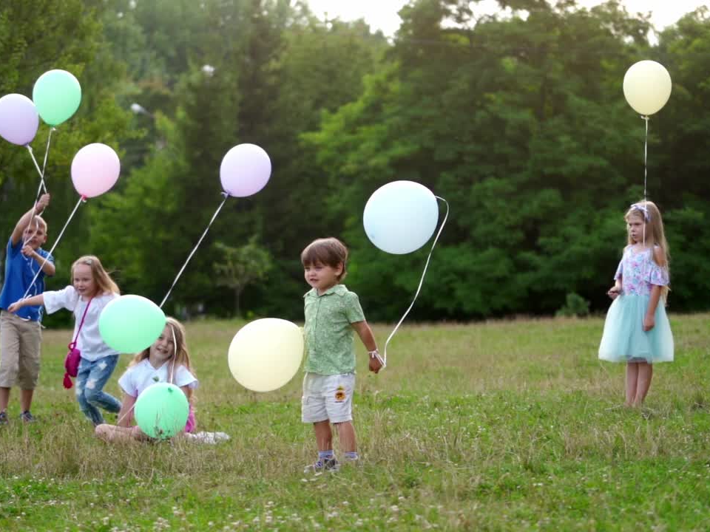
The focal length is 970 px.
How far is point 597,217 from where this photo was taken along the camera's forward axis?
31.0 m

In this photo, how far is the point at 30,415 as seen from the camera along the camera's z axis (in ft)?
31.0

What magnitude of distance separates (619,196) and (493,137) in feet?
15.4

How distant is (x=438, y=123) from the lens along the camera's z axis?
33971 millimetres

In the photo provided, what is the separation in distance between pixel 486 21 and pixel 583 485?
3013cm

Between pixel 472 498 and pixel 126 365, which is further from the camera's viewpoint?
pixel 126 365

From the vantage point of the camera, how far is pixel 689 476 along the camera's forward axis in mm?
5836

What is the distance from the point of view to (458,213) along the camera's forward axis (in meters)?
33.7

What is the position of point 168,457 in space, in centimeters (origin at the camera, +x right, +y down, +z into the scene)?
(-134, 138, 695)

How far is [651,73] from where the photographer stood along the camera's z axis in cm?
985

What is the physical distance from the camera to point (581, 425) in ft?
25.3

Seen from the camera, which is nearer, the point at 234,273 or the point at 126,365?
the point at 126,365

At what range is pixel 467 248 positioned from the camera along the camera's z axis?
109 ft

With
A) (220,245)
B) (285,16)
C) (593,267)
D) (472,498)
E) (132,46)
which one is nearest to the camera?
(472,498)

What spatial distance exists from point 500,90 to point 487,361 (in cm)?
2129

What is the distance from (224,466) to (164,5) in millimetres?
52192

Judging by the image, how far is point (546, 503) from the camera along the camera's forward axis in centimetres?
538

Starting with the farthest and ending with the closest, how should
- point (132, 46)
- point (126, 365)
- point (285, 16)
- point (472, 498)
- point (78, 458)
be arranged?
point (285, 16) → point (132, 46) → point (126, 365) → point (78, 458) → point (472, 498)

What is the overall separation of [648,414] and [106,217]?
37297 mm

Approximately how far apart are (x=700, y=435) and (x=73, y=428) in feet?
17.0

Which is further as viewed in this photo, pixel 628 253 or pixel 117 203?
pixel 117 203

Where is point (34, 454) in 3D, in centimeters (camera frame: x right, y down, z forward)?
(-240, 141, 722)

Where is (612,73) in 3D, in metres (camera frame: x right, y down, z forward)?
(8.91, -6.68, 33.98)
